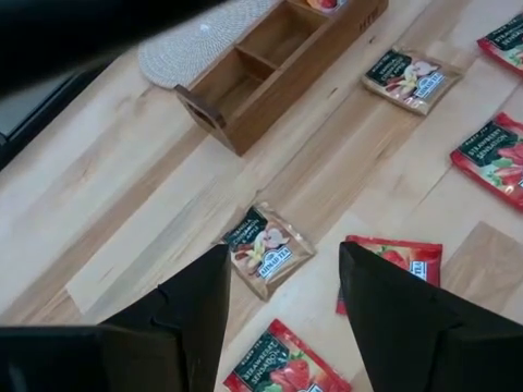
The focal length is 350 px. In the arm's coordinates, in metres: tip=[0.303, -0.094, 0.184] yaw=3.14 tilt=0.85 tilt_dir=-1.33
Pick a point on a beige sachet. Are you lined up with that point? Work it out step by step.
Beige sachet: pixel (269, 249)
Where the gripper would land if lowered straight down: (334, 331)
Error right in the picture: about -0.050 m
Error up in the picture: about 0.069 m
Picture right, in the arm's axes = (cos(yaw), sin(yaw)) = (cos(3.14), sin(3.14)) = (-1.000, 0.002)
Picture up, in the arm's axes = (-sin(yaw), cos(yaw)) = (-0.002, -1.000)
Move = error right * picture right + error up * picture up = -0.050 * (-1.000, 0.002) + 0.069 * (-0.002, -1.000) = (0.050, -0.069) m
Goal = tip + move = (0.303, -0.094) + (0.050, -0.069) = (0.353, -0.163) m
Length of the move = sqrt(0.050^2 + (-0.069)^2) = 0.085 m
Lined up (within 0.02 m)? 0.085 >= 0.02, so no
